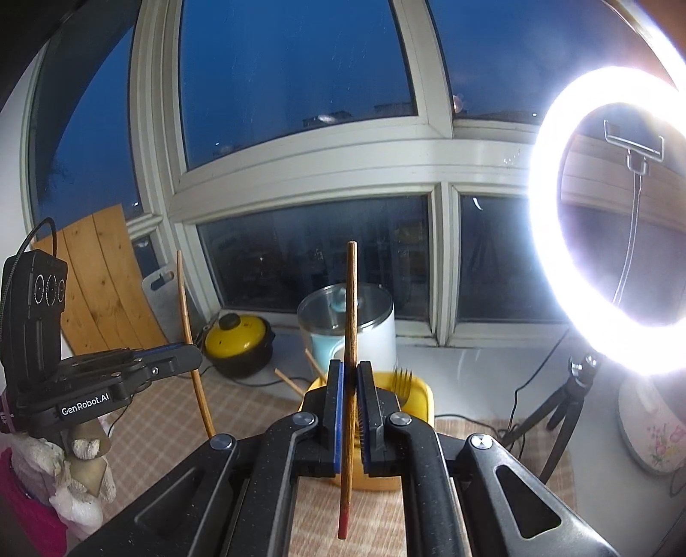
[request] camera-to-surface at (166, 297) minus camera-to-surface at (289, 184)?
Options: 141mm | 84mm
[reply] 141mm
[request] camera-to-surface at (410, 258) minus camera-to-surface at (561, 226)?
Options: 702mm | 354mm | 178mm | 1392mm
[reply] 354mm
[request] Along the viewing direction, how far away is the surface at (334, 241)?
Options: 224mm | 360mm | 139mm | 579mm
[reply] 579mm
[request] What's the distance from my viewpoint to the surface at (523, 293)?
Options: 141mm | 263mm | 918mm | 492mm
[reply] 492mm
[request] Next, the distance between the surface at (289, 184) and the surface at (334, 241).
Options: 166mm | 300mm
[reply] 166mm
